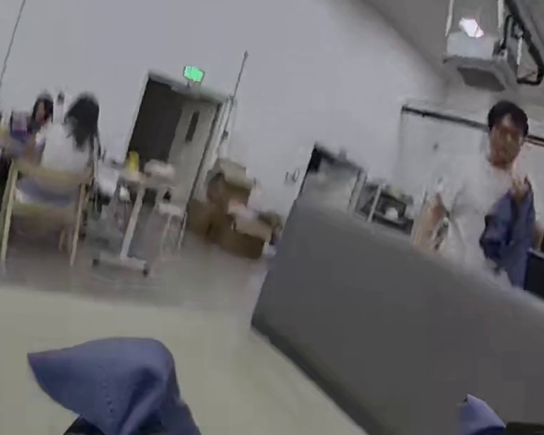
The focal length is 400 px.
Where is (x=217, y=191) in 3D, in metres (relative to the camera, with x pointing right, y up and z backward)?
(-0.837, 0.415, -6.294)

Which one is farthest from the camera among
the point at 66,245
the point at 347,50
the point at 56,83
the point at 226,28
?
the point at 347,50

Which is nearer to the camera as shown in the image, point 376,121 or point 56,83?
point 56,83

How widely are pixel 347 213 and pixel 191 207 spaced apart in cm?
546.3

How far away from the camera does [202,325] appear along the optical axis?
51.45 inches

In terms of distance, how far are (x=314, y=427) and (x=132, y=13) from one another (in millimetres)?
5918

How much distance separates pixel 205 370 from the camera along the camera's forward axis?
1.017 metres

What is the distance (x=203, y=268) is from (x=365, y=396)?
10.716ft

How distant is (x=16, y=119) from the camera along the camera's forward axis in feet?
9.084

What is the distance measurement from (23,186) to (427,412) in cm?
263.5

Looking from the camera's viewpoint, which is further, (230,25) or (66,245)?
(230,25)

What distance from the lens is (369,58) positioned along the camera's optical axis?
8.476 meters

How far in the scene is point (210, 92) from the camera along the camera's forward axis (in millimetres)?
6351

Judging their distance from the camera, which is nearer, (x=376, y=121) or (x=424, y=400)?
(x=424, y=400)

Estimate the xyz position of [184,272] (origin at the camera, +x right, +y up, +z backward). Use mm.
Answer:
(-819, -522, -3743)

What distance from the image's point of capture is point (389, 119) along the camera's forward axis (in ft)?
30.837

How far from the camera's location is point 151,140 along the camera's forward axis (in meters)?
6.580

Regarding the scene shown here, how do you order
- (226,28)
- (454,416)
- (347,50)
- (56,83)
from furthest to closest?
(347,50), (226,28), (56,83), (454,416)

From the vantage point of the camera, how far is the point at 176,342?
1103 millimetres

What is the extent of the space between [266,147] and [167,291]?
484.1 centimetres

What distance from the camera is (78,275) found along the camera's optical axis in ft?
8.384

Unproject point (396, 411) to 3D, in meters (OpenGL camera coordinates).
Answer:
(0.363, -0.485, -0.982)

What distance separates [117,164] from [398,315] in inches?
113.74
